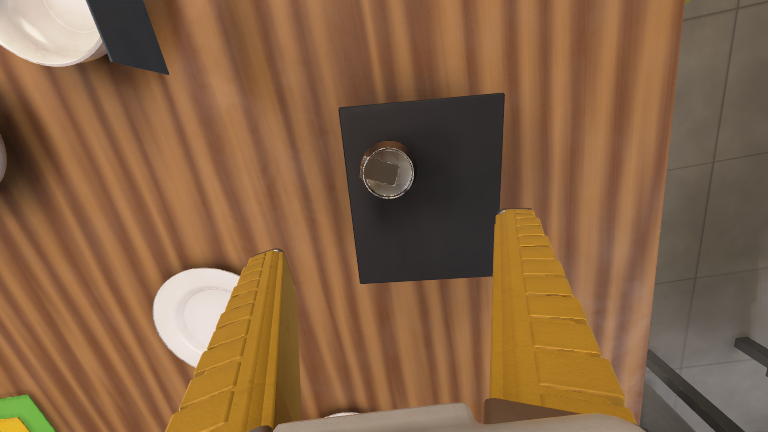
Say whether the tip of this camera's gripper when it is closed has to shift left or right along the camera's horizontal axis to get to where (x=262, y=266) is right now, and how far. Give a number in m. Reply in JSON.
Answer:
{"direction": "left", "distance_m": 0.065}

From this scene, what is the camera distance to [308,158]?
1.093 ft

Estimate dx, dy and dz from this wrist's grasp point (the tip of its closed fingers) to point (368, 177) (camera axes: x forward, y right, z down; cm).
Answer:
(1.7, -1.4, -4.6)

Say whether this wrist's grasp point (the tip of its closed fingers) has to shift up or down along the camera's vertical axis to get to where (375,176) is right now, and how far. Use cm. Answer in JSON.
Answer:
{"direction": "up", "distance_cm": 4.6}

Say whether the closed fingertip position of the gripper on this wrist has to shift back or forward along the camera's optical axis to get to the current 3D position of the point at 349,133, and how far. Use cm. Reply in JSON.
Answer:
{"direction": "forward", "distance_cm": 6.0}

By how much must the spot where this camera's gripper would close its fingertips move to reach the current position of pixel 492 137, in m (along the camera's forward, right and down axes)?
(0.058, 0.083, -0.083)

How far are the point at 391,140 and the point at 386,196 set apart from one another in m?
0.040

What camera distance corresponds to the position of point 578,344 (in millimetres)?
63

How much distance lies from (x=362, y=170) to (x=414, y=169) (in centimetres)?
3.5

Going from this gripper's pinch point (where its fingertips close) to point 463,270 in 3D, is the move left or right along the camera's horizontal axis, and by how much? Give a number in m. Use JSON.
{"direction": "right", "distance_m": 0.070}

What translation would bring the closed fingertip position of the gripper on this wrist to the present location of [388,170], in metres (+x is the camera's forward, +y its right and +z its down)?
(0.015, -0.001, -0.050)

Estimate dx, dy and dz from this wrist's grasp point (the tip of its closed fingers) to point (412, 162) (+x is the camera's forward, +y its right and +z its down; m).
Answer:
(0.017, 0.015, -0.056)

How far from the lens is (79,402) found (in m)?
0.466

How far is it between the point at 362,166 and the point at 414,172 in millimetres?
35

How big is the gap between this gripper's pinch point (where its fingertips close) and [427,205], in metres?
0.089

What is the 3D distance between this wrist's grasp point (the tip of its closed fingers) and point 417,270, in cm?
10.5

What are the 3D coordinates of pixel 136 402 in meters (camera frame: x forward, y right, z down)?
(0.463, -0.407, 0.307)

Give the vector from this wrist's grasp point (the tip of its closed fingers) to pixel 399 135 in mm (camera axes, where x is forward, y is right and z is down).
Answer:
(59, 9, -85)

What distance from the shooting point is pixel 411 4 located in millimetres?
283

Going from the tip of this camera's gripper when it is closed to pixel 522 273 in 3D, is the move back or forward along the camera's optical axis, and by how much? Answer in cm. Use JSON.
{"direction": "back", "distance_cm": 7.4}
